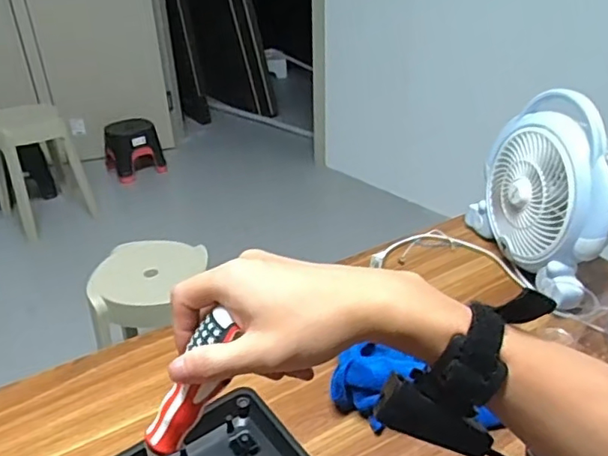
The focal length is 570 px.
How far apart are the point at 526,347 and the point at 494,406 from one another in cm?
4.1

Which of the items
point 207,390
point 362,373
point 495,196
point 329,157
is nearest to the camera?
point 207,390

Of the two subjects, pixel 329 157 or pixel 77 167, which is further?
pixel 329 157

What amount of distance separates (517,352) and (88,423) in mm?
496

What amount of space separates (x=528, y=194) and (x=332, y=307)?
1.817ft

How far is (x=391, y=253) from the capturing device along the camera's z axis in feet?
2.884

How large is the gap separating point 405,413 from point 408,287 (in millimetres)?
80

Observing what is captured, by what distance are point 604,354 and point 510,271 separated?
0.604 ft

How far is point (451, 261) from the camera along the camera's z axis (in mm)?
881

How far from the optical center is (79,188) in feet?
7.995

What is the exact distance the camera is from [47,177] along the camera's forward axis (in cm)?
265.1

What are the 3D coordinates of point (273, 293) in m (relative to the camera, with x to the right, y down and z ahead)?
(-0.018, 0.038, 0.330)

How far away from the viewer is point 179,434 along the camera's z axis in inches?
14.34

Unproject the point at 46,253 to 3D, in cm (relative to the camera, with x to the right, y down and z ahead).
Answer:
(-102.0, 10.0, 232.4)

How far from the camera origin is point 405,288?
0.334m

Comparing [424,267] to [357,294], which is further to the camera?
[424,267]

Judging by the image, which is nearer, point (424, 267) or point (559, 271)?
point (559, 271)

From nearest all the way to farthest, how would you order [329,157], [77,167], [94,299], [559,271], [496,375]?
[496,375] → [559,271] → [94,299] → [77,167] → [329,157]

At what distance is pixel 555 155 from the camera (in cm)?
75.1

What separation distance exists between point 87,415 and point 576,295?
606 millimetres

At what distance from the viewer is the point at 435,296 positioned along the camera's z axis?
0.333 m

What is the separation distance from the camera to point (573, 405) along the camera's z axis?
0.983 ft

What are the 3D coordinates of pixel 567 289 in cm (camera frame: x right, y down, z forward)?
(34.4, 8.0, 71.6)
